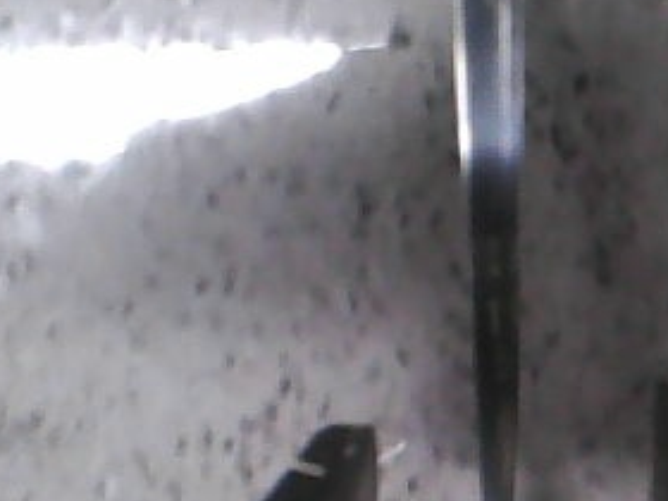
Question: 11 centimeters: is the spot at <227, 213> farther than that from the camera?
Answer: Yes

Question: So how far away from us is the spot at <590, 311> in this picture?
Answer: Along the camera's viewing axis, the spot at <590, 311> is 13.8 centimeters out.

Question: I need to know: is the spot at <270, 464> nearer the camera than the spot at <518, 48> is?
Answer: No

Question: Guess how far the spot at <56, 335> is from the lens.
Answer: The spot at <56, 335> sits 14.8 centimeters from the camera.

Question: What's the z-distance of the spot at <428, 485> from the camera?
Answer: The camera depth at the spot at <428, 485> is 14.8 centimeters.

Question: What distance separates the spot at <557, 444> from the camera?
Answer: The spot at <557, 444> sits 14.4 centimeters from the camera.

